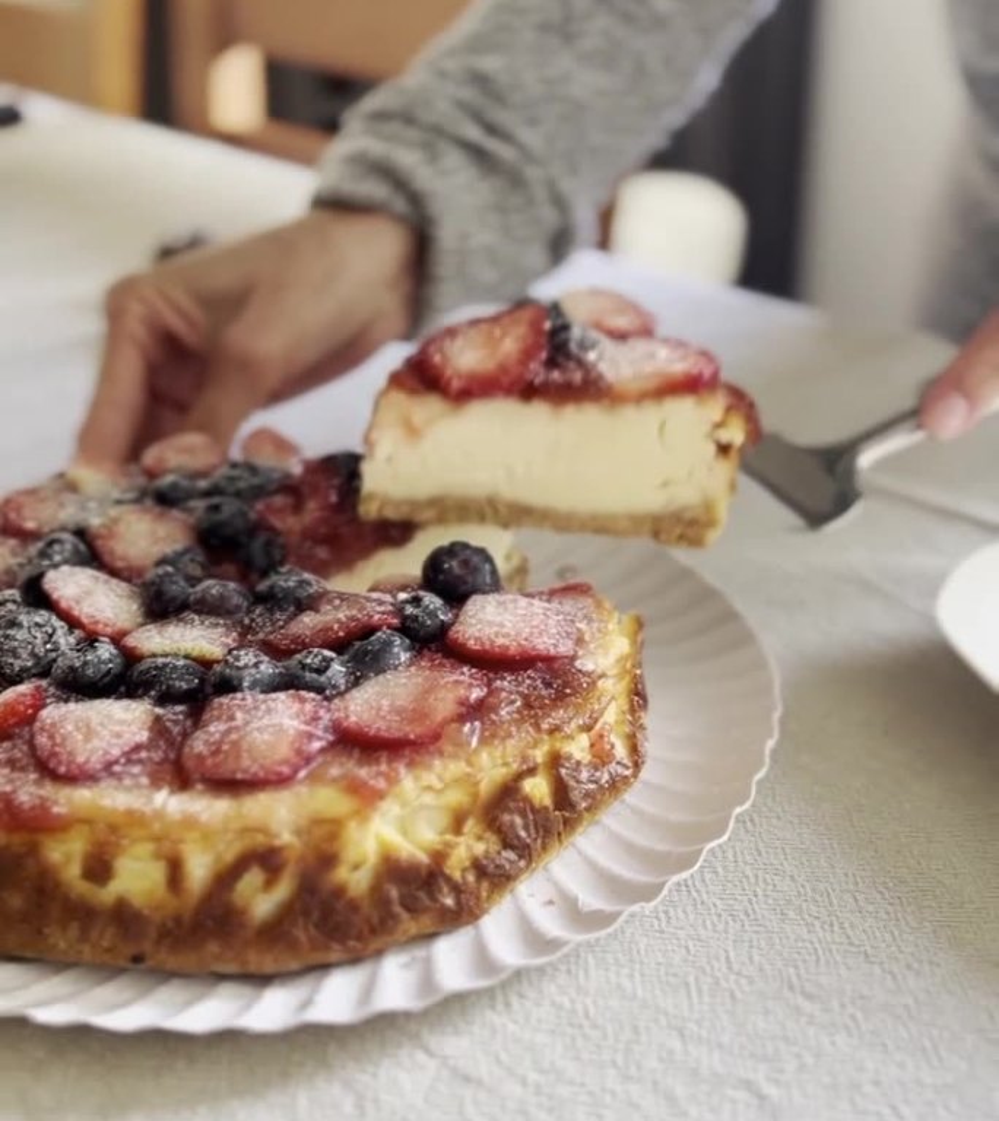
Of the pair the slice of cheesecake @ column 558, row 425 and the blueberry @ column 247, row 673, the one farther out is the slice of cheesecake.
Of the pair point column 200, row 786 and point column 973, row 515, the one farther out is point column 973, row 515.
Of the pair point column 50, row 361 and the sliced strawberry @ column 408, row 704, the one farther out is point column 50, row 361.
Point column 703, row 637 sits 521 millimeters from the camera.
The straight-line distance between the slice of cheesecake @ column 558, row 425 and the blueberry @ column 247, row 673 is 136 millimeters.
